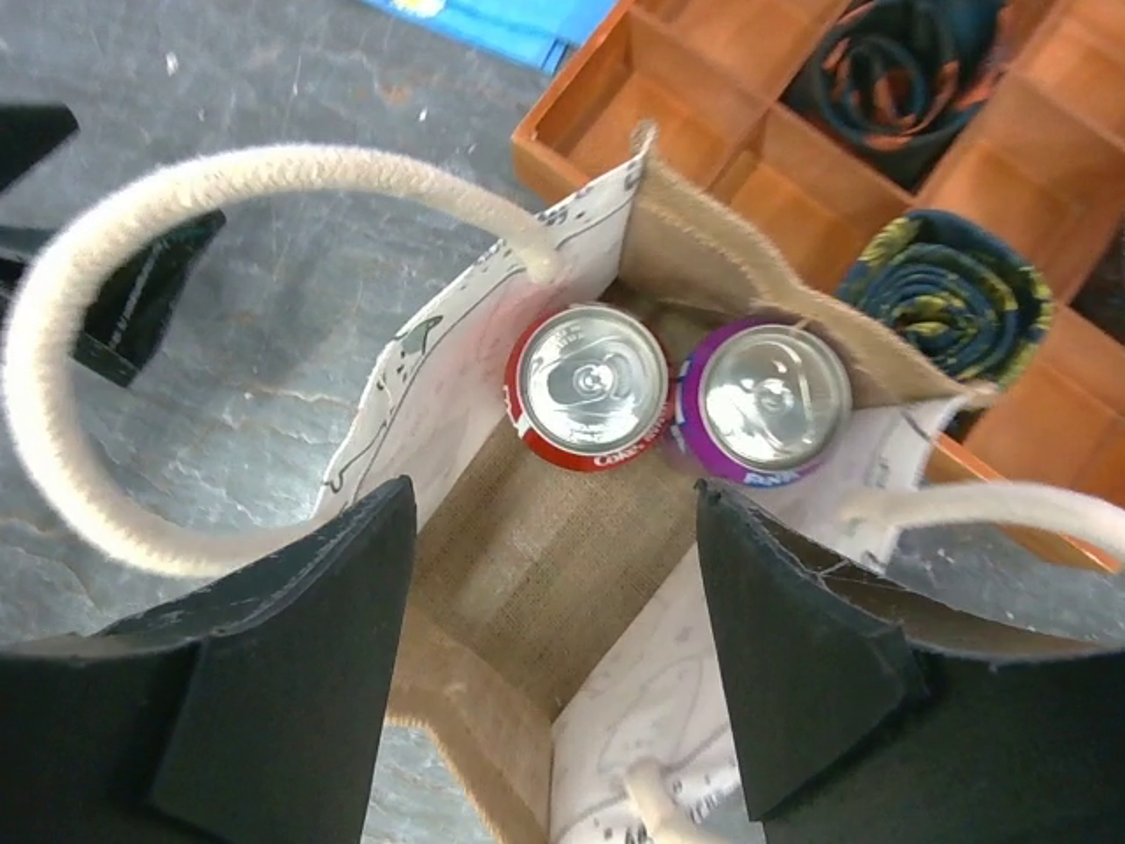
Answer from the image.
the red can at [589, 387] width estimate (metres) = 0.059
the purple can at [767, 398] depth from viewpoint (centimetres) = 24.5
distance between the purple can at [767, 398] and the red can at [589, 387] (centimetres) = 6.4
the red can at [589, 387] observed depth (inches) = 9.7
